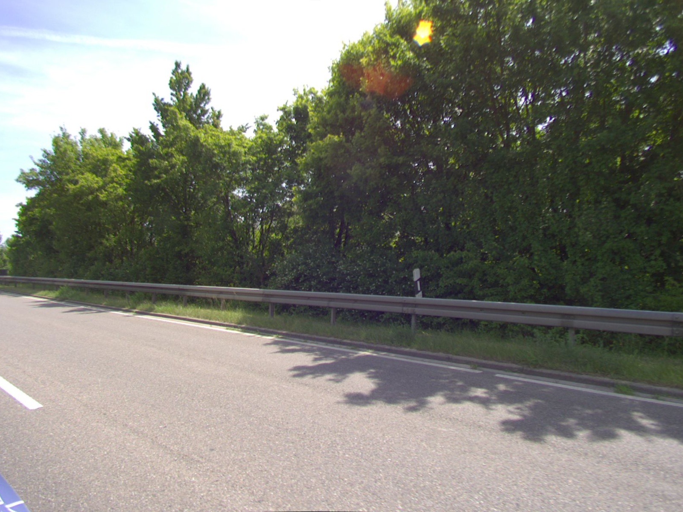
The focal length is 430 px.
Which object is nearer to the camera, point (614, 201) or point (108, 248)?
point (614, 201)

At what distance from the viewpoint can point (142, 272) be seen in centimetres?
2036

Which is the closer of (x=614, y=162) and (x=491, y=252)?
(x=614, y=162)

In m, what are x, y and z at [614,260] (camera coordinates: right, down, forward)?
(5.34, 0.08, 8.66)

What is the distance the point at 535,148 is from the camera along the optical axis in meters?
9.01

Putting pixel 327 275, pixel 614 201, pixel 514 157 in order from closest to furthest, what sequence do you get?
pixel 514 157
pixel 614 201
pixel 327 275

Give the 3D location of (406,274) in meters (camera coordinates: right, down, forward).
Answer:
(1.58, 0.45, 10.53)

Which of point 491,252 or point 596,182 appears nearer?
point 596,182

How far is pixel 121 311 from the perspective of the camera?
41.9 ft

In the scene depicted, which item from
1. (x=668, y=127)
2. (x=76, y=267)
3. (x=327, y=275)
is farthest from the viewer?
(x=76, y=267)

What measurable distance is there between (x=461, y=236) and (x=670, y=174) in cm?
394

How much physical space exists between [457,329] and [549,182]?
140 inches

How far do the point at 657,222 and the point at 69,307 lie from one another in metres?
16.6

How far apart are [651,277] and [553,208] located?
222 centimetres

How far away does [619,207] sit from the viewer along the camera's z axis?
8675 mm

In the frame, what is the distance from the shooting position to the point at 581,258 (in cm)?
880

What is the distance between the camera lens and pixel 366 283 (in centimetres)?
1116

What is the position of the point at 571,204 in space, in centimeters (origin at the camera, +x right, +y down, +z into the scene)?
(469, -103, 898)

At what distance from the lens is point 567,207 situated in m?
9.04

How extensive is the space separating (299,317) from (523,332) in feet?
20.8

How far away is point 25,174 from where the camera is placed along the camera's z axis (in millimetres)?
23706

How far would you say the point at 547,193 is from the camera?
901 centimetres

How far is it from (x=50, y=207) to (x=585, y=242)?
27.9 m
